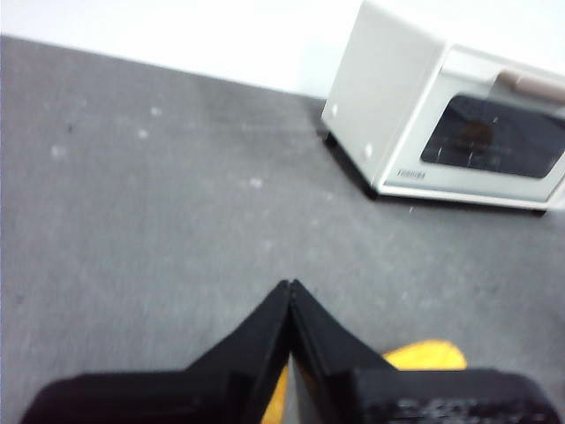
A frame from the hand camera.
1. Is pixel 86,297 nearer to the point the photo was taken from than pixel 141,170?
yes
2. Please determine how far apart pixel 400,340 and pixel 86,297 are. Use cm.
Taking depth into account, pixel 400,340 and pixel 86,297 are 24.1 centimetres apart.
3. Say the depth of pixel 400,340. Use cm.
The depth of pixel 400,340 is 33.0 centimetres.
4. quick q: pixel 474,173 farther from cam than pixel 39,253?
yes
